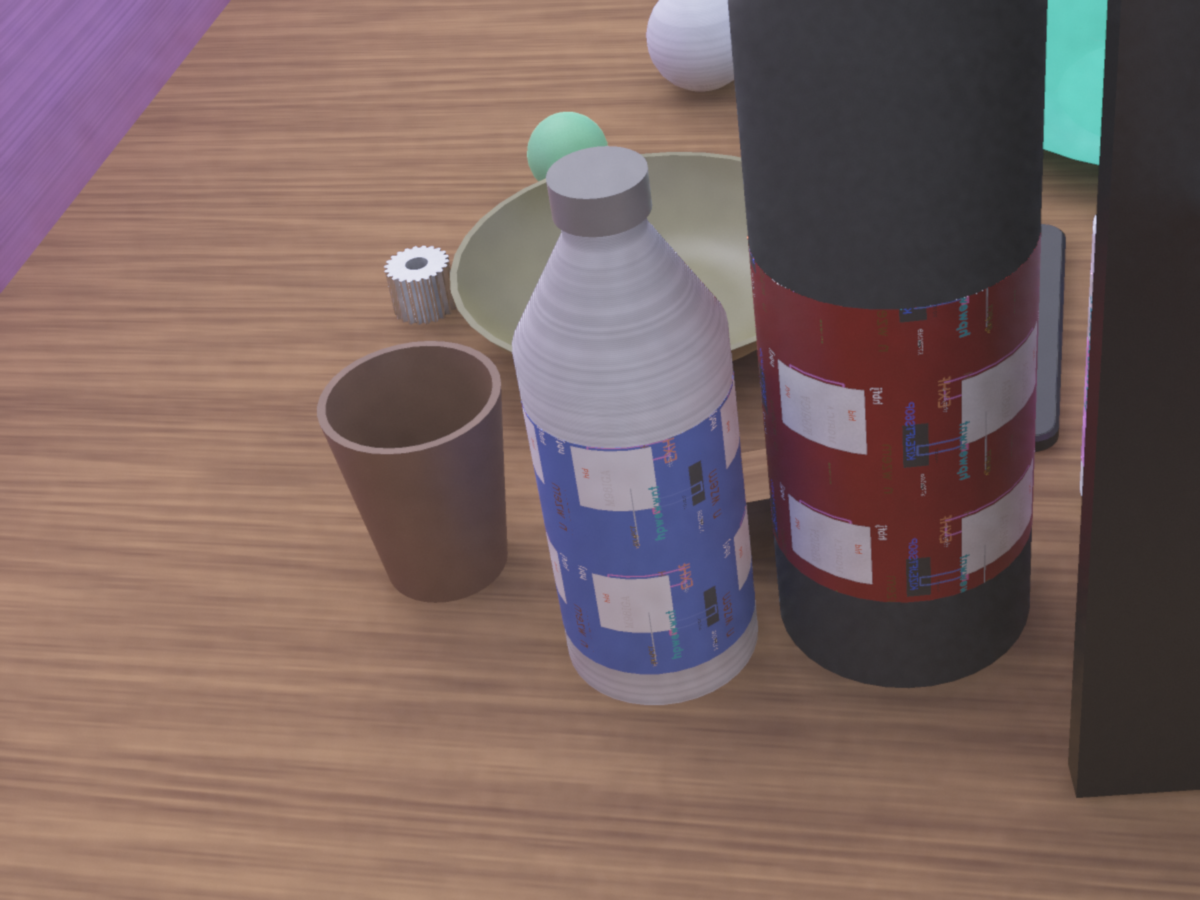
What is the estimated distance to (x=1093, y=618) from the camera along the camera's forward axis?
1.710 feet

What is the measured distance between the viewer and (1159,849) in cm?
55.4

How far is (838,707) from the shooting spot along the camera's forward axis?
61.5cm

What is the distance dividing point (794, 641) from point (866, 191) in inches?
7.74

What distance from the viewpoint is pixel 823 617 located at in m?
0.61

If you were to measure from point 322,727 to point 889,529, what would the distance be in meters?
0.21

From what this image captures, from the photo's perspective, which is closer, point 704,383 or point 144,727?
point 704,383

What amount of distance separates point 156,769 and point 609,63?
52.0 cm

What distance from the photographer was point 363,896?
0.58 m

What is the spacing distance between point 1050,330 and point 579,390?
28.2 cm

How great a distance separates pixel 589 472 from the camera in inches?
22.26

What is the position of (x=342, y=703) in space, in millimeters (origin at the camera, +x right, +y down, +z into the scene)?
(-91, 89, 645)

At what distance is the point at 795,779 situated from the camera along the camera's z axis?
1.945 ft

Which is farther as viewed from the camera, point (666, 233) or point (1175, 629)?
point (666, 233)

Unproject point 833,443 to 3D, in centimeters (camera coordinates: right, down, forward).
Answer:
(7.2, -0.2, 56.1)

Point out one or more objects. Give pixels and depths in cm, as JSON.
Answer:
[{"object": "cup", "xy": [431, 485], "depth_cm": 63.6}, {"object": "ball", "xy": [691, 43], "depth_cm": 93.0}]

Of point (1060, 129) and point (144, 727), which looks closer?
point (144, 727)

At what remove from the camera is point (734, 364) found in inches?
30.48
